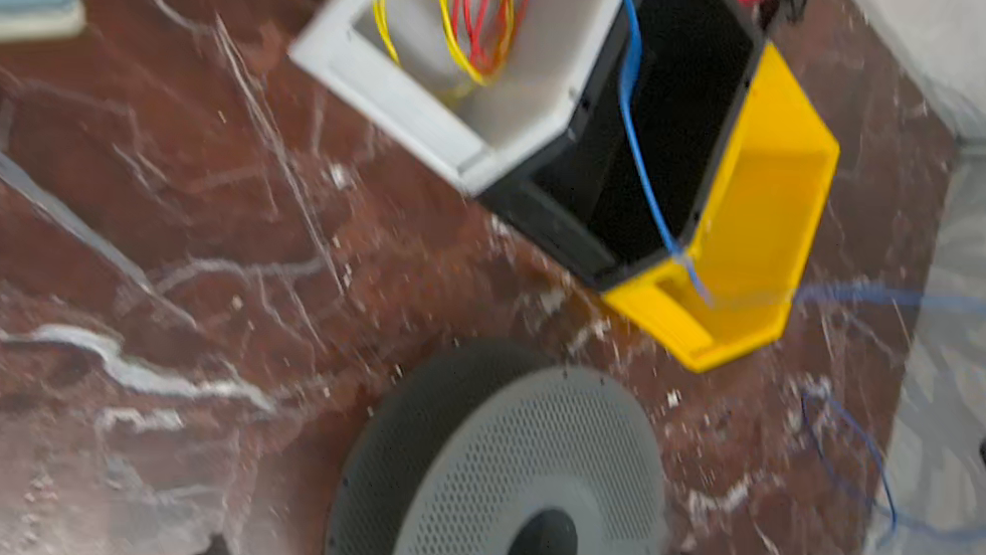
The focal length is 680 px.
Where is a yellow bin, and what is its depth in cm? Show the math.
Pixel: (752, 239)
Edge pixels: (669, 350), (818, 117)
Size in the image = sqrt((818 - 669)^2 + (350 - 117)^2) = 277 px
Physical size ≈ 18.6 cm
Distance = focal length * physical size / size in the image = 680 * 18.6 / 277 = 45.7 cm
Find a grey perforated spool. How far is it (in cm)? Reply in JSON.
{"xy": [497, 507], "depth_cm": 34.2}
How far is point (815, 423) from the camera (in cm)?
65.9
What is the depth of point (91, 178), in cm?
29.0
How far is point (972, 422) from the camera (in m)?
0.771
